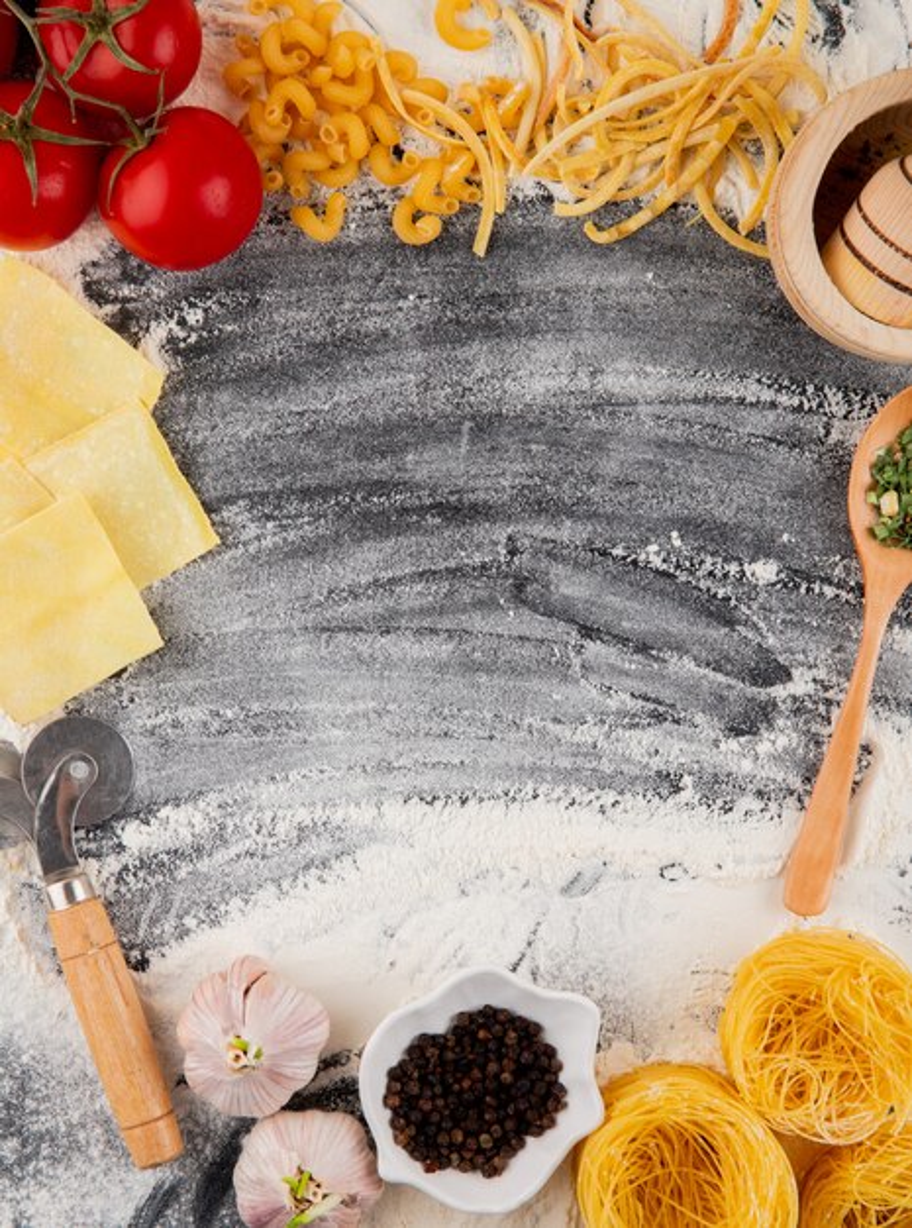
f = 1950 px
measured distance the spot at (224,373) to the red tomato @ (183,191) ... 84 mm
depth of the yellow lasagna sheet @ (130,493) ... 742 mm
Distance (the yellow lasagna sheet @ (130,493), the wooden handle of pizza cutter @ (116,1032)) ... 203 mm
